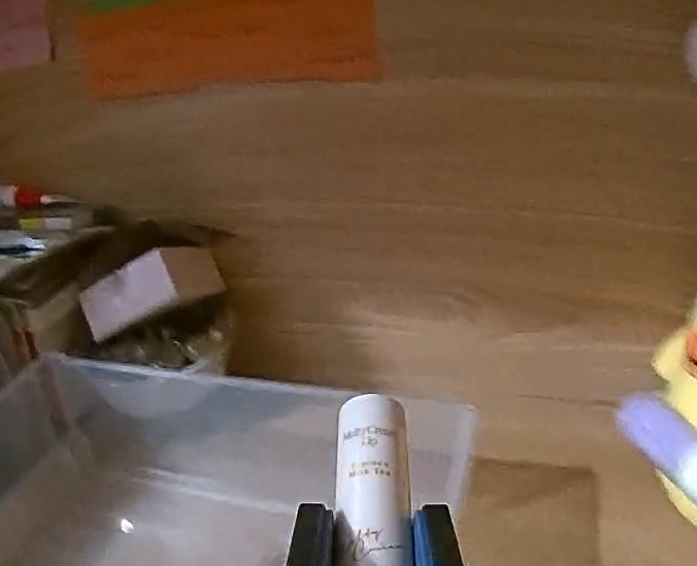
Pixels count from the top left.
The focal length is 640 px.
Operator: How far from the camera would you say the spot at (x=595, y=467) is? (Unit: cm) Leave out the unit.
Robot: 35.2
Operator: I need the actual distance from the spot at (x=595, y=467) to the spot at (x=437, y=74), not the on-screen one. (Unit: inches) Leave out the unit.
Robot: 10.0
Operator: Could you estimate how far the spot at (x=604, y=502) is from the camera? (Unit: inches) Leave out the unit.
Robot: 12.8
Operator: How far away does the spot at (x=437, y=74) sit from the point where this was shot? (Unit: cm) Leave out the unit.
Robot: 36.5
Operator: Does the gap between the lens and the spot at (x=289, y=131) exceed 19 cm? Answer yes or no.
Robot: Yes.
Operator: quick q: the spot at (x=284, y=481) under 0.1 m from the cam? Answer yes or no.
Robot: No.
